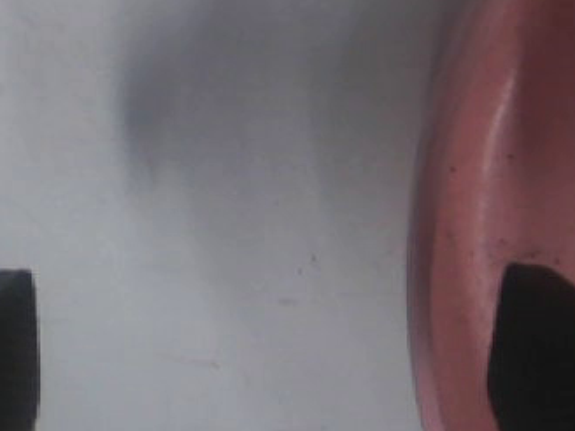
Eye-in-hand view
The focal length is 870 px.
Measured from the camera, the pink plate at [475, 158] is 159mm away.
Measured from the camera, the point at [409, 249] is 172mm away.
Measured from the camera, the point at [181, 88] is 165mm away.
Measured from the camera, the point at [570, 356] is 100mm away.
Measured from the camera, the point at [447, 361] is 170mm away.
Measured from the camera, the point at [554, 144] is 158mm away.
The pink plate at [475, 158] and the point at [554, 144] sit about 14mm from each other.
The point at [279, 279] has a depth from the camera of 181mm.
